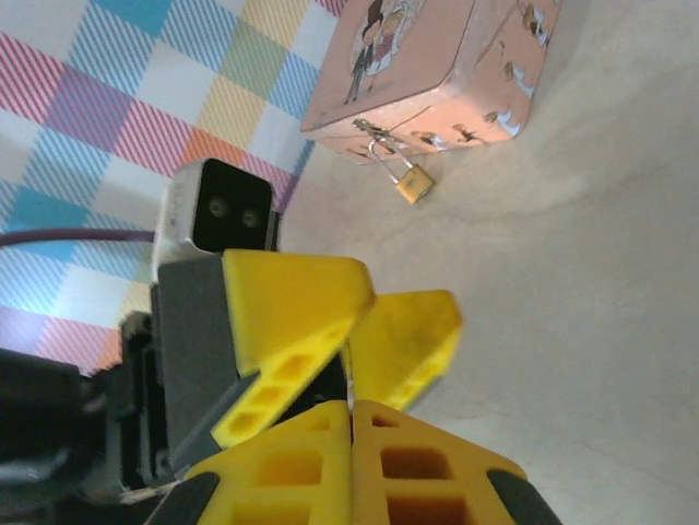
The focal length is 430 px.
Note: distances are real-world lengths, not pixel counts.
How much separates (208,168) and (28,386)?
0.113 metres

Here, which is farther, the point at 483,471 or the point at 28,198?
the point at 28,198

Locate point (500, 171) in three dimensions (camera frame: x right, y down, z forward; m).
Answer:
(0.127, -0.075, 0.347)

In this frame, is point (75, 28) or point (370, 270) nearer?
point (370, 270)

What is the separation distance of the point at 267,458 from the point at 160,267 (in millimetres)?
86

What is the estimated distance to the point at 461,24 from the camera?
30.4 cm

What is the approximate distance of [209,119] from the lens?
0.663 metres

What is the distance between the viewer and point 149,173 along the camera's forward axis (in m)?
0.648

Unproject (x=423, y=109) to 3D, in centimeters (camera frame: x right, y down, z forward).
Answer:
(6.3, -12.3, 34.2)

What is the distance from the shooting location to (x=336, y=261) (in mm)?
118

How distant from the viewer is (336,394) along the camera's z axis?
0.177m

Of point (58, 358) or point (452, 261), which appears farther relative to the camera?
point (58, 358)

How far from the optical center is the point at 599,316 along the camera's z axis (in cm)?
25.1

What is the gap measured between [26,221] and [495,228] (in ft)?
2.042

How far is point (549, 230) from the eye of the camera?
295mm

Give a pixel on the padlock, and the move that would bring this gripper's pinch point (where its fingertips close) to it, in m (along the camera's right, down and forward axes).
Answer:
(413,182), offset (0.063, -0.112, 0.311)

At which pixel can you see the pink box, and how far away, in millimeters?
(437,66), 311 millimeters

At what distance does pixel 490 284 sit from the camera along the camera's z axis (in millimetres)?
321

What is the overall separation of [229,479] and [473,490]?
35mm
